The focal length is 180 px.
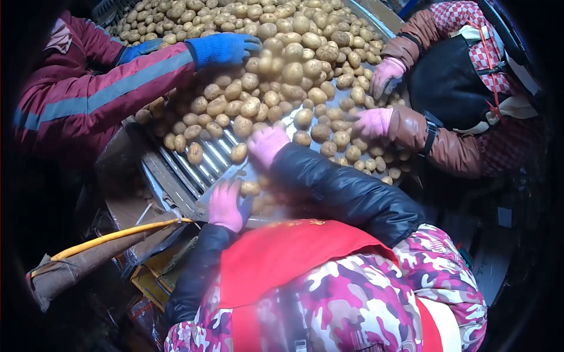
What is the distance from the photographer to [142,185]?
0.630 m

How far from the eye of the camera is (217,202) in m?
0.413

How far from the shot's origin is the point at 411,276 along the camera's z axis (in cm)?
15.0

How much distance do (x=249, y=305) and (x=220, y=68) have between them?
502 mm

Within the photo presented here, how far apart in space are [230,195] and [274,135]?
0.177m

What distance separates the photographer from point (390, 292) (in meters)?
0.119

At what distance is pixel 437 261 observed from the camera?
13.7 centimetres

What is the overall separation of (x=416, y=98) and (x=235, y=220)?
669 mm

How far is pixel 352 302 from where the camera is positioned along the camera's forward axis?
0.119 metres

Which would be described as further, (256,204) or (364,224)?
(256,204)

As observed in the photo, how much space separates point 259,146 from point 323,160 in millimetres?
152

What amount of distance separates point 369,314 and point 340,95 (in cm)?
59.8

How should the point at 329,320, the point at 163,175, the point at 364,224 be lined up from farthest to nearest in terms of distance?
the point at 163,175 > the point at 364,224 > the point at 329,320

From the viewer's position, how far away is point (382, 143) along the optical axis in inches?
19.96

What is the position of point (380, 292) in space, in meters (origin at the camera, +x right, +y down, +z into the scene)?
(0.084, 0.100, 0.120)

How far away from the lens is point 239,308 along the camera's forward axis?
5.94 inches

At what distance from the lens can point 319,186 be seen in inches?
13.48

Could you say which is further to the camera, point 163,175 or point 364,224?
point 163,175

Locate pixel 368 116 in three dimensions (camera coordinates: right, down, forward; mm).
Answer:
(234, -179, 449)

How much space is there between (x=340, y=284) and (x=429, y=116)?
0.496m

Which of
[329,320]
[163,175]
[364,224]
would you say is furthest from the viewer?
[163,175]

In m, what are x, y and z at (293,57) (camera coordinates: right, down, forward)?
(0.019, -0.313, 0.389)
